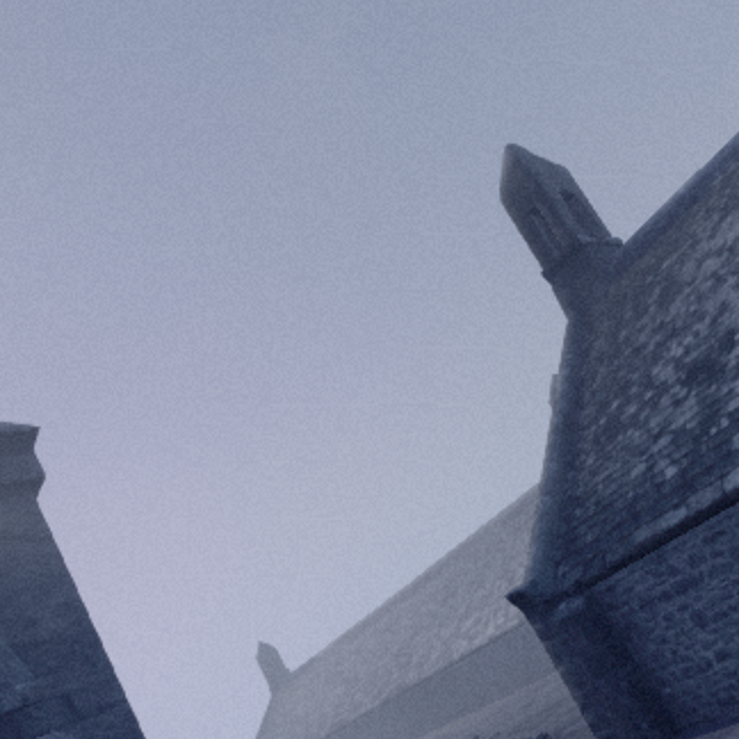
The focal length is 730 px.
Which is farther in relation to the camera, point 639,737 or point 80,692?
point 80,692

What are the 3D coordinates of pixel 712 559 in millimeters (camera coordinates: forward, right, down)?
(9432, 4875, 2657)

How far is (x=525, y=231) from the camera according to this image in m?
18.4

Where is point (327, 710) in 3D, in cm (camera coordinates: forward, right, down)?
(4983, -299, 2438)

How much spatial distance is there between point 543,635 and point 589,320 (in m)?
7.81

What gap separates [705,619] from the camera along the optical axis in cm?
956

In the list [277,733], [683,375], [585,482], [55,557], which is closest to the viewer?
[683,375]

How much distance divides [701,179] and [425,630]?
110 feet

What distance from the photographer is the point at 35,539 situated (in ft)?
75.2

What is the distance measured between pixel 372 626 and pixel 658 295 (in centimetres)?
4299

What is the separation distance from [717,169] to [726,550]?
29.4 ft

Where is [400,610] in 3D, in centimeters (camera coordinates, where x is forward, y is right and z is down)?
(4863, 222, 1664)

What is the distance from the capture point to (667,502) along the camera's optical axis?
399 inches

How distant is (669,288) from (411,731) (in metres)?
35.5

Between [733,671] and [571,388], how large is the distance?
7141mm

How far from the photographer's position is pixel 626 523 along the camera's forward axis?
10.8 m

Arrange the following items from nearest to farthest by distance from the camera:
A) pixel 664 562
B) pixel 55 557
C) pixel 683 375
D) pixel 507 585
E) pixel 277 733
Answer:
pixel 664 562 → pixel 683 375 → pixel 55 557 → pixel 507 585 → pixel 277 733

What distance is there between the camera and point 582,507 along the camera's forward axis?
40.2 ft

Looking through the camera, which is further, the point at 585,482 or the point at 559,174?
the point at 559,174

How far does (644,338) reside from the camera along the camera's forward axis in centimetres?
1367

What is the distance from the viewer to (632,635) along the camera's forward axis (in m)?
10.5

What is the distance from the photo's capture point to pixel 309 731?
50.9m

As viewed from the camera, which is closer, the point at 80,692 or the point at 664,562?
the point at 664,562
